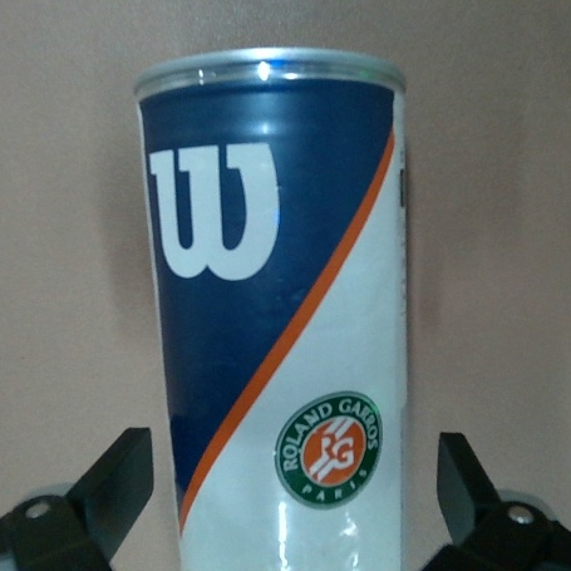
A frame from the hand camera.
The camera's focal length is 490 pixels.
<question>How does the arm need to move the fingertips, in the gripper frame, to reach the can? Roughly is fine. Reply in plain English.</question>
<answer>The move that takes the tool tip to the can, in its own frame, is 0 centimeters left, 7 centimeters up and 5 centimeters back.</answer>
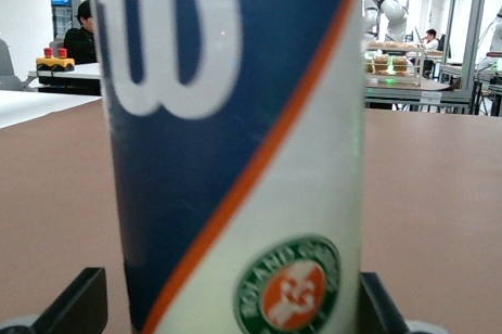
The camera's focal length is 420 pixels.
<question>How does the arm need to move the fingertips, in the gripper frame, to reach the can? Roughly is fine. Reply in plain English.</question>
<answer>The move that takes the tool tip to the can, in its own frame, is 1 centimeter right, 7 centimeters up and 7 centimeters back.</answer>
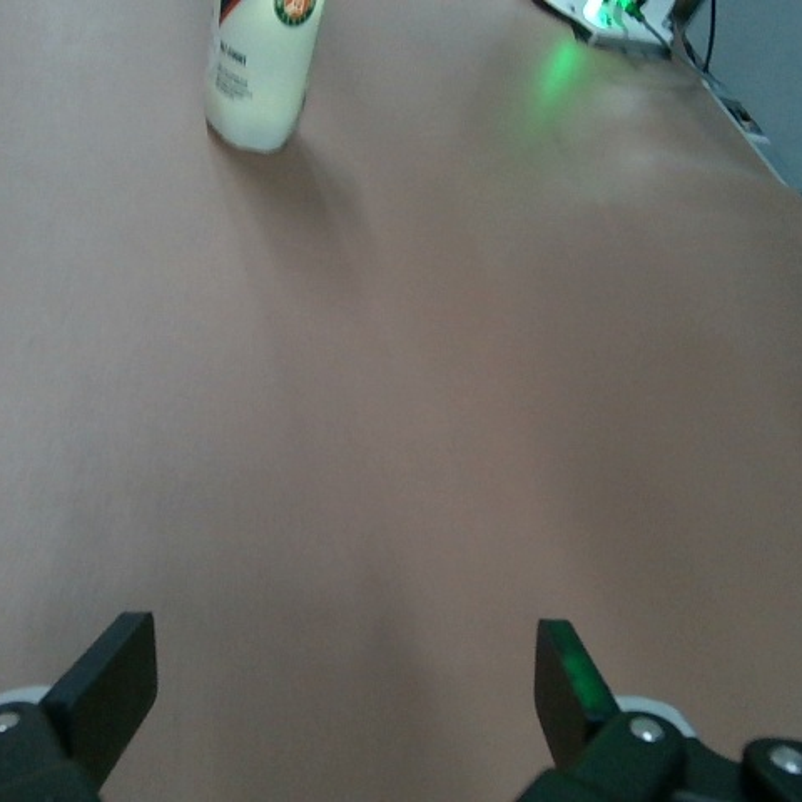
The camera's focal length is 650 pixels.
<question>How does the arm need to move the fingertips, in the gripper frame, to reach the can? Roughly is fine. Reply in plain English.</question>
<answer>The move that takes the tool tip to the can, in its own frame, is 8 centimeters left, 26 centimeters up and 30 centimeters forward.</answer>
